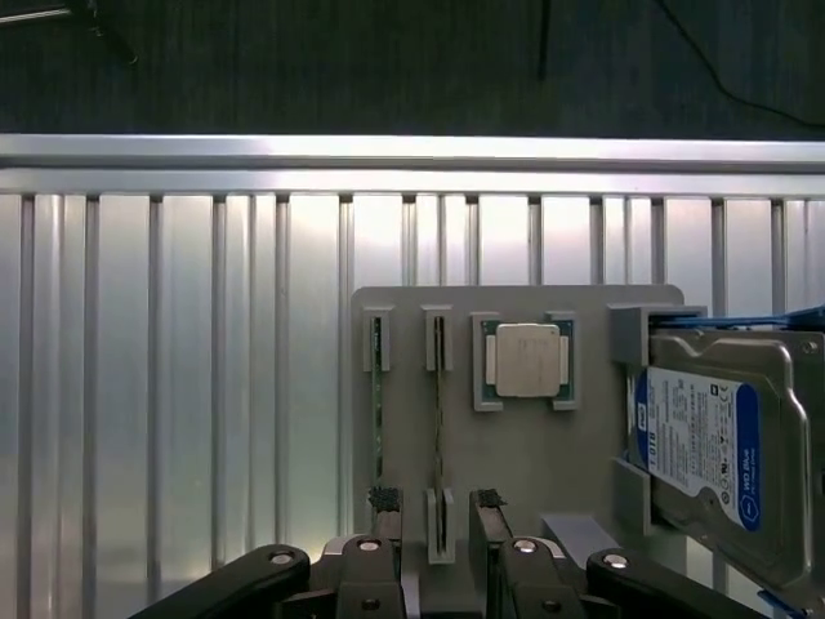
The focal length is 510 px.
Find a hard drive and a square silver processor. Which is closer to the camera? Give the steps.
Hard drive: pixel (728, 402), depth ≈ 21.4 cm
Square silver processor: pixel (529, 360), depth ≈ 29.9 cm
Compare the depths: 21.4 < 29.9
Closer: hard drive
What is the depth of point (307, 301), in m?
0.319
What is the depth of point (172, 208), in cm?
31.7
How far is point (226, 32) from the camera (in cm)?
117.0
